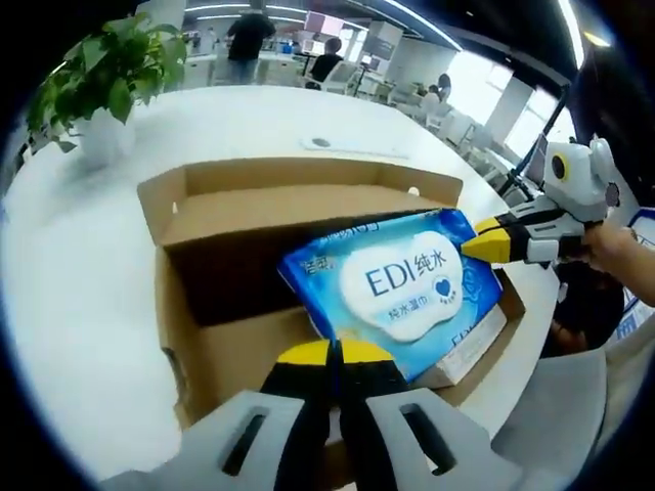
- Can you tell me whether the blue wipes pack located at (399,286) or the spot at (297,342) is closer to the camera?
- That would be the blue wipes pack located at (399,286).
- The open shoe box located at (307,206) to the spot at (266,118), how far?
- About 0.42 meters.
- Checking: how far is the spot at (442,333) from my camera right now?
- Maybe 0.14 meters.
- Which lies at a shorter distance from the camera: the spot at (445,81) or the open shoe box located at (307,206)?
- The open shoe box located at (307,206).
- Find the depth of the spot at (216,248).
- 0.12 meters.
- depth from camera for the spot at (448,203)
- Looks like 0.24 meters.
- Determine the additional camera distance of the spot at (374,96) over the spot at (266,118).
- 2.93 meters.
